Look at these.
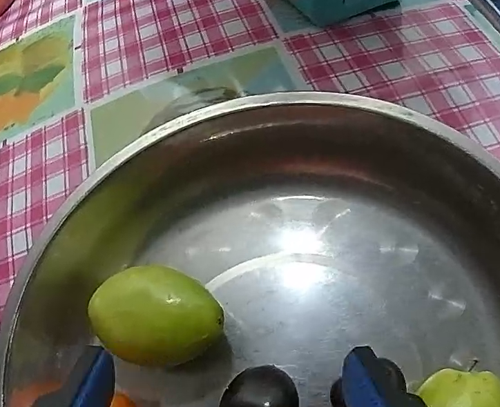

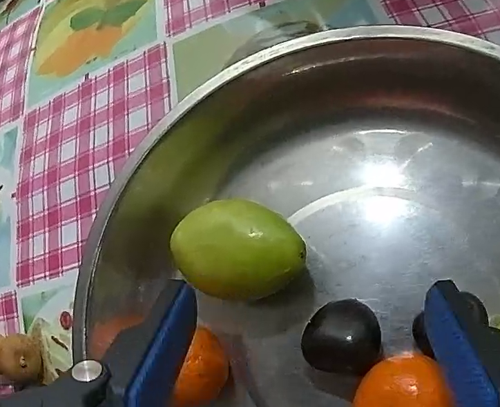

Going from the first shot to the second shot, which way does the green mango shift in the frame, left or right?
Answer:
right
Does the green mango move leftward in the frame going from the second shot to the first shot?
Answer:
yes
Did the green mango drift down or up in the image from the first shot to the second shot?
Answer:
up
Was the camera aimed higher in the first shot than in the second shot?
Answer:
yes
